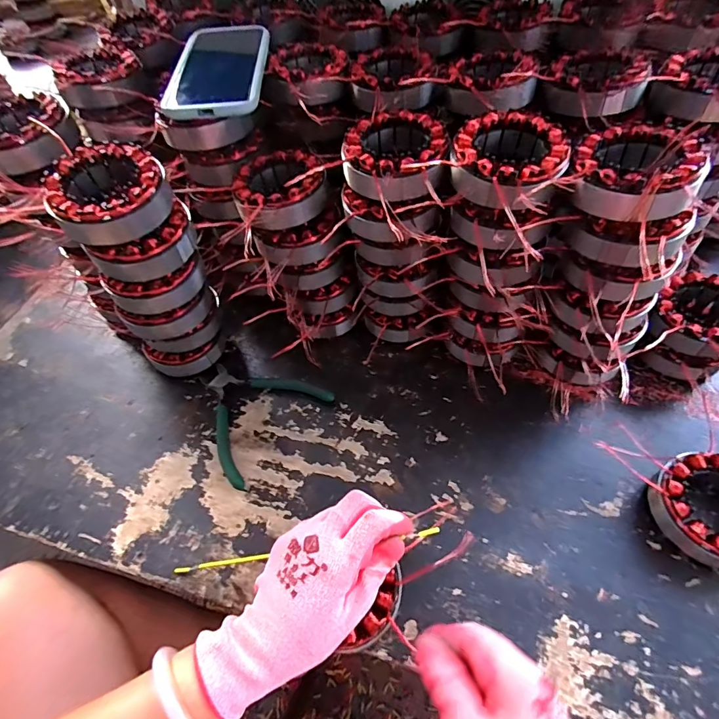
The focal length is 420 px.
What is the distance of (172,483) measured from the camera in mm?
422

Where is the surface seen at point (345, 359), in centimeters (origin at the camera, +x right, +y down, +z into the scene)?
(-1.7, 0.0, 50.0)

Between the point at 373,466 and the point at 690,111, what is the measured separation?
426 mm

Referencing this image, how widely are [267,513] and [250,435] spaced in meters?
0.087

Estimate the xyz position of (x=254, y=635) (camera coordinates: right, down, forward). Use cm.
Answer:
(-6.9, 18.0, 27.7)

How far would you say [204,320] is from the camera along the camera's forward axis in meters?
0.444

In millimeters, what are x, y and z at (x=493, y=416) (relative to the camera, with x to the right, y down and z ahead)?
(140, 60, 442)

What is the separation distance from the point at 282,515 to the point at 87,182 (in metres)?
0.330

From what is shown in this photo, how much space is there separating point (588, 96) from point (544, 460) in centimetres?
33.0

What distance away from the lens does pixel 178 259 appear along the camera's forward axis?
1.194ft

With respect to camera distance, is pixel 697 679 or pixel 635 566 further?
pixel 635 566

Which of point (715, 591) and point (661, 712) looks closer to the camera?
point (661, 712)

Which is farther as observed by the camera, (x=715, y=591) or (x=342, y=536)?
(x=715, y=591)

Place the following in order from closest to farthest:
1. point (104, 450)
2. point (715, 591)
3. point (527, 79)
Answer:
point (715, 591) < point (527, 79) < point (104, 450)

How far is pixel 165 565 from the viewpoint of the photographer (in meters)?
0.374

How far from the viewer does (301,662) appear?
0.892 ft

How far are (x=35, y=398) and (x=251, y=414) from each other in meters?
0.259

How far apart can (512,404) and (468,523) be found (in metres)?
0.137

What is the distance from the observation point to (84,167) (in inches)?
13.47

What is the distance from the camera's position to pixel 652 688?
1.007 feet

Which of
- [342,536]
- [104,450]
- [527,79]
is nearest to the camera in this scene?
[342,536]

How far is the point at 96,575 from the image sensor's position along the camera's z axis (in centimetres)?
41.0

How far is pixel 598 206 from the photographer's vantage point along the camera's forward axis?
12.38 inches
